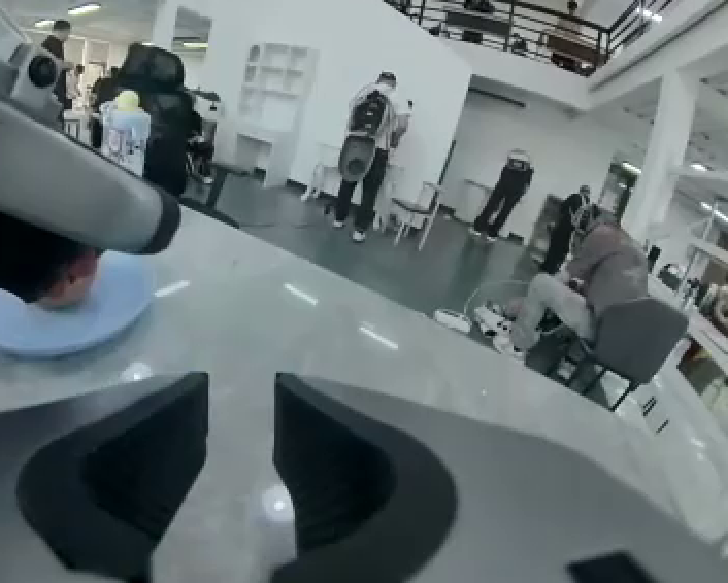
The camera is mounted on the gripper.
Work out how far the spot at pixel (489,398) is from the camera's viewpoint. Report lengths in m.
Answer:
~0.455 metres
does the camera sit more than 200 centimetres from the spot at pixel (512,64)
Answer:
yep
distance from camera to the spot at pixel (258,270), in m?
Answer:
~0.495 metres
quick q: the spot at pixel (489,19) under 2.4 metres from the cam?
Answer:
nope
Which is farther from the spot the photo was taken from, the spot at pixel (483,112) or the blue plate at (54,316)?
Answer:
the spot at pixel (483,112)
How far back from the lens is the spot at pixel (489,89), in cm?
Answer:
~484.4 centimetres
